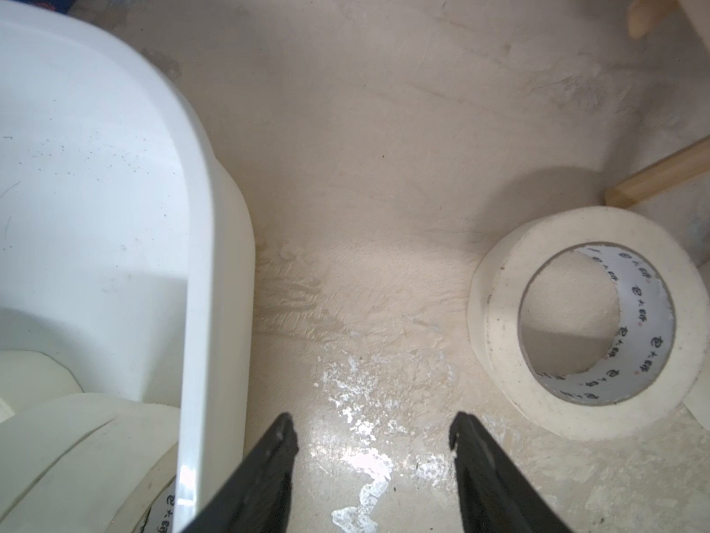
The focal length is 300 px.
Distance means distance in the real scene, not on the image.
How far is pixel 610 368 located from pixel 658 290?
0.051m

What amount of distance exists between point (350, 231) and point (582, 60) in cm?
18.1

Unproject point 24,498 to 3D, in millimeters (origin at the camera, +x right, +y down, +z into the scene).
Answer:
(-120, 79, 119)

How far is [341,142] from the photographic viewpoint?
0.200 metres

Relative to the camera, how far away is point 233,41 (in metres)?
0.208

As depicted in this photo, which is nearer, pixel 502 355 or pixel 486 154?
pixel 502 355

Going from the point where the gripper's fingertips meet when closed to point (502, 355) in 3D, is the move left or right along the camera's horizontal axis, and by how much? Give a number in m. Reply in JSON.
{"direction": "right", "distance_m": 0.071}

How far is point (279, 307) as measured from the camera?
207 millimetres

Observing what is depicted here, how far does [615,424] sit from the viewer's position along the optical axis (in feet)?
0.486

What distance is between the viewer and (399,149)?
195 mm

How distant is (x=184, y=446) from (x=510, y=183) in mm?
211

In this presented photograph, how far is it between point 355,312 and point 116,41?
16.2 centimetres

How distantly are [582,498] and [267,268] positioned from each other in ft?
0.820

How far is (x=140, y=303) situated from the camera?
0.215 metres

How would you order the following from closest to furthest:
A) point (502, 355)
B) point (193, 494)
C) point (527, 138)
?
1. point (193, 494)
2. point (502, 355)
3. point (527, 138)

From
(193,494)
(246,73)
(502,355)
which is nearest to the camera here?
(193,494)

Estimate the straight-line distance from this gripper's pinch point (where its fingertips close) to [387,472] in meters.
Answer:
0.131

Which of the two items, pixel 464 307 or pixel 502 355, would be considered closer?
pixel 502 355

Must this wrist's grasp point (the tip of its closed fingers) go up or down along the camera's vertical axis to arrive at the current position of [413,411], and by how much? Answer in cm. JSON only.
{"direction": "down", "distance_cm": 4.0}

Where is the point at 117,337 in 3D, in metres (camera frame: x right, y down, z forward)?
(-0.162, 0.045, 0.218)

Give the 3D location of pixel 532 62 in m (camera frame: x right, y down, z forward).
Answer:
(0.115, -0.123, 0.184)

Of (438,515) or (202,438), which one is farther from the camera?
(438,515)

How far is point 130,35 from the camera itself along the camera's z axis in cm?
21.7

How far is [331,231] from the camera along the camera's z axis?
20.2 centimetres

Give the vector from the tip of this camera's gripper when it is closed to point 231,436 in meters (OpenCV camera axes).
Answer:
(-0.071, 0.032, 0.066)

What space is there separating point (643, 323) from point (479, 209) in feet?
0.366

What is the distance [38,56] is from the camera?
140mm
